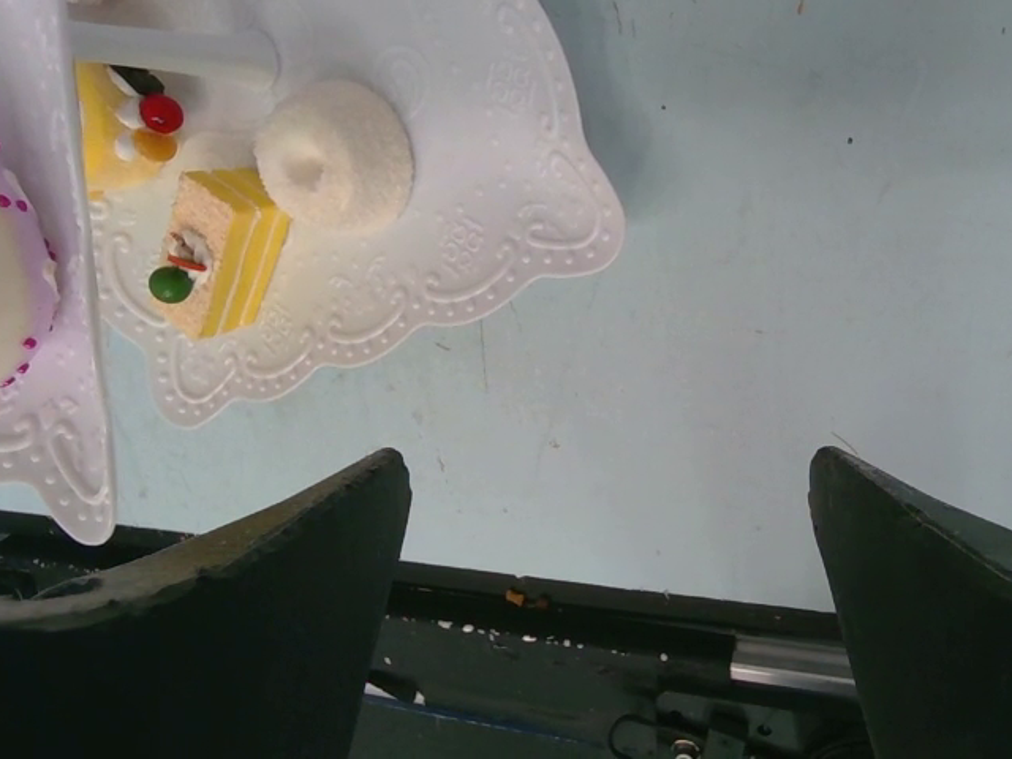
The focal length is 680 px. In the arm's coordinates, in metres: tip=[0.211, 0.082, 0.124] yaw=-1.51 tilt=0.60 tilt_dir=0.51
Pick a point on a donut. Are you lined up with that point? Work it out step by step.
Donut: at (329, 146)
Where the gripper would land, going straight down: (699, 323)
Offset right in the picture ≈ -0.128 m
Offset up in the picture ≈ 0.066 m
Picture right, in the arm's axes = (cos(yaw), sin(yaw)) = (cos(-1.51), sin(-1.51)) = (0.061, -0.998)
Picture up, in the arm's axes = (-sin(yaw), cos(yaw)) = (0.998, 0.061)
Move = offset right · picture right + offset up · picture up = -0.128 · (0.061, -0.998) + 0.066 · (0.998, 0.061) = (0.058, 0.132) m
Goal = tip + move = (0.211, 0.082) + (0.058, 0.132) = (0.269, 0.214) m
Length of the move = √(0.058² + 0.132²) = 0.144 m
Lined up (within 0.02 m)? 0.144 ≥ 0.02, so no
